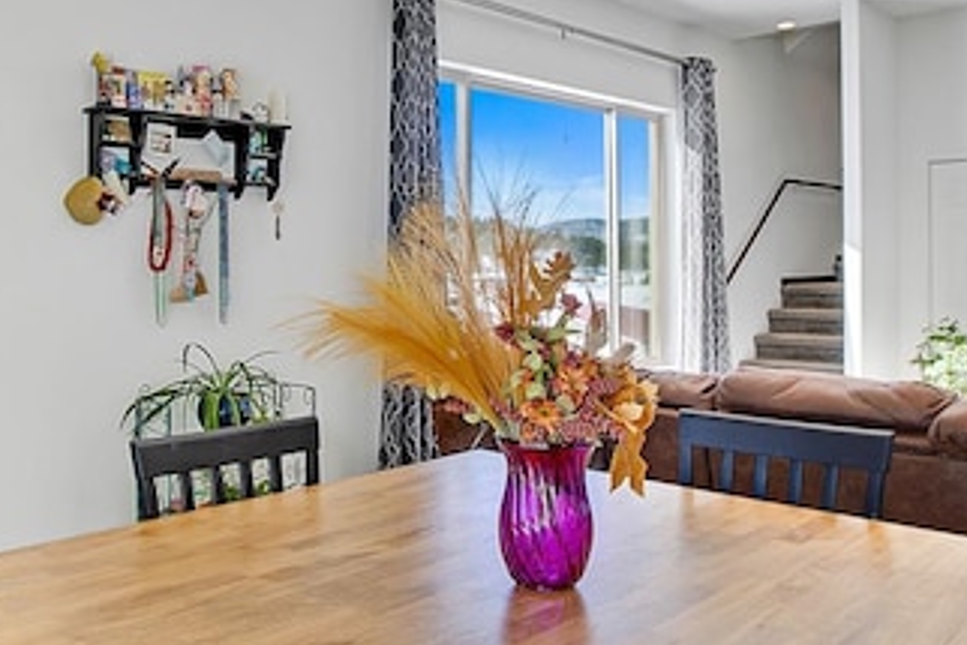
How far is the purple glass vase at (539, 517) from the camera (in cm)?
144.9
